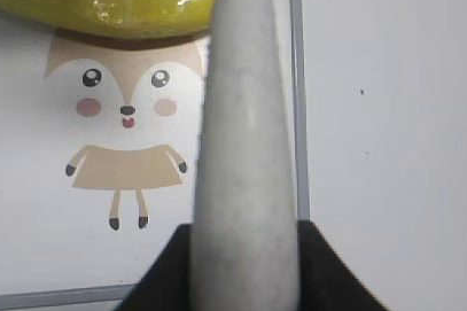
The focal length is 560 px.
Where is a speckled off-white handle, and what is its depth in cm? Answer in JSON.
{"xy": [244, 272], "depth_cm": 8.9}
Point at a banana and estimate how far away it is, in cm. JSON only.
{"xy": [119, 2], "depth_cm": 29.9}
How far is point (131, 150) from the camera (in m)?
0.323
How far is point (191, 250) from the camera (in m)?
0.098
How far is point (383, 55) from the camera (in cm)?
36.6
